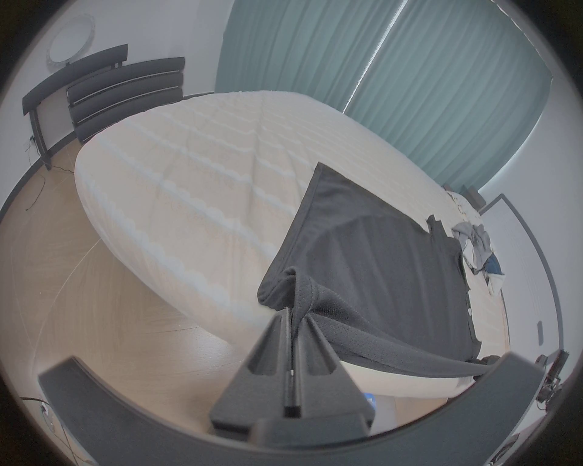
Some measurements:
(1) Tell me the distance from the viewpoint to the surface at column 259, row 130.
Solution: About 33.9 centimetres.
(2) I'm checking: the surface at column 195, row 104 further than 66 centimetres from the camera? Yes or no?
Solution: No.
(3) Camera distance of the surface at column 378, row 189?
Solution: About 37.4 centimetres.
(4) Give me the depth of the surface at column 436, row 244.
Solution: About 34.1 centimetres.
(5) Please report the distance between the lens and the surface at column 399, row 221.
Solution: About 31.7 centimetres.
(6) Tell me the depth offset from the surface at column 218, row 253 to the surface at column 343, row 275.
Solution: About 3.6 centimetres.
